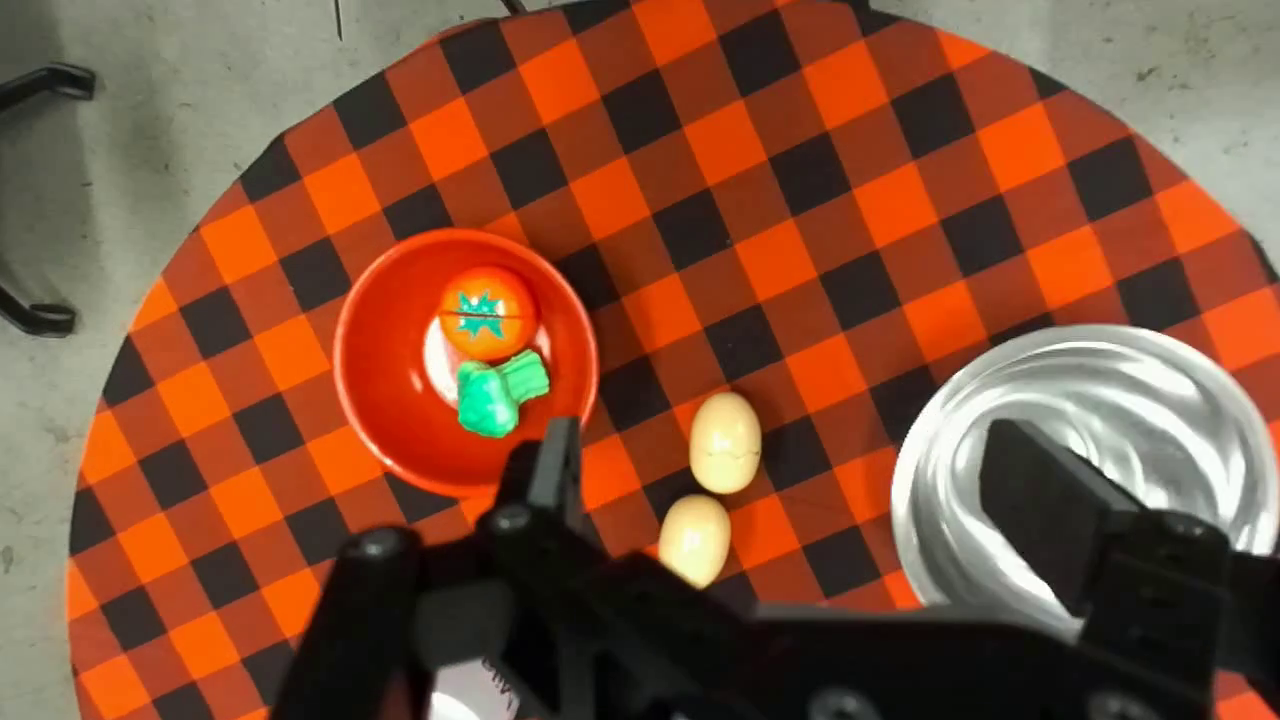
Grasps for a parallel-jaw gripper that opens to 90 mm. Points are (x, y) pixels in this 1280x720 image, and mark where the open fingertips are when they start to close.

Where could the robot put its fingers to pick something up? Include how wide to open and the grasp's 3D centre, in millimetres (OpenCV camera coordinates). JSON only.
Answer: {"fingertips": [[674, 435], [773, 436]], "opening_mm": 63, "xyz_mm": [52, 47, 469]}

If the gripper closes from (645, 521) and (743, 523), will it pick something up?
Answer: Yes

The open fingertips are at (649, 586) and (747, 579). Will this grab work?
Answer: No

